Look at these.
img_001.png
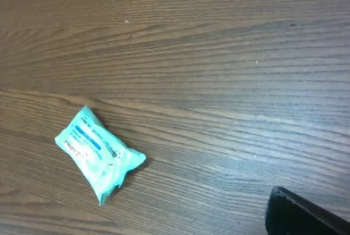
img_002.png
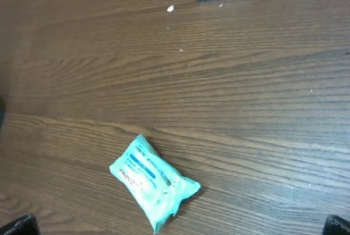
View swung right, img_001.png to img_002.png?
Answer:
no
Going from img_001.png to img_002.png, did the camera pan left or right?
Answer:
left
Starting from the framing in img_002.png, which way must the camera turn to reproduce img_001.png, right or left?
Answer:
right
